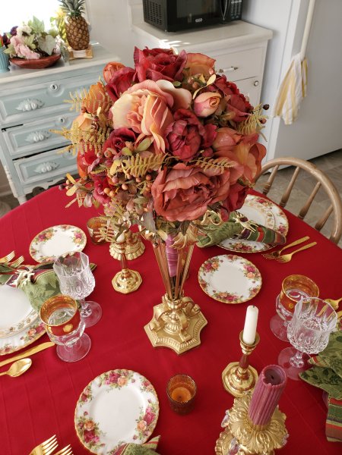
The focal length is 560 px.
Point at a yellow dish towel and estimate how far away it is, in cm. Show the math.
Pixel: (292, 91)
Edge pixels: (284, 123), (299, 54)
Apparent size = sqrt((299 - 284)^2 + (123 - 54)^2) = 71 px
Actual size: about 29.5 cm
Depth = focal length * actual size / apparent size = 560 * 29.5 / 71 = 232.7 cm
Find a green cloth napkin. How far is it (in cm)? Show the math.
Pixel: (238, 232)
Edge pixels: (198, 231), (284, 236)
Apparent size = sqrt((284 - 198)^2 + (236 - 231)^2) = 86 px
Actual size: about 20.8 cm
Depth = focal length * actual size / apparent size = 560 * 20.8 / 86 = 135.4 cm
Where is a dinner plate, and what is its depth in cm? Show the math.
Pixel: (115, 411)
Edge pixels: (81, 442), (149, 381)
Apparent size = sqrt((149 - 81)^2 + (442 - 381)^2) = 91 px
Actual size: about 17.2 cm
Depth = focal length * actual size / apparent size = 560 * 17.2 / 91 = 105.8 cm
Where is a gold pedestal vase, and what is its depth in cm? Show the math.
Pixel: (175, 305)
Edge pixels: (173, 240), (178, 353)
Apparent size = sqrt((178 - 173)^2 + (353 - 240)^2) = 113 px
Actual size: about 23.8 cm
Depth = focal length * actual size / apparent size = 560 * 23.8 / 113 = 117.9 cm
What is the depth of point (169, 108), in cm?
90.2
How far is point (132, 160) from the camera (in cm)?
88.6
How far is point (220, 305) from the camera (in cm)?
123.3
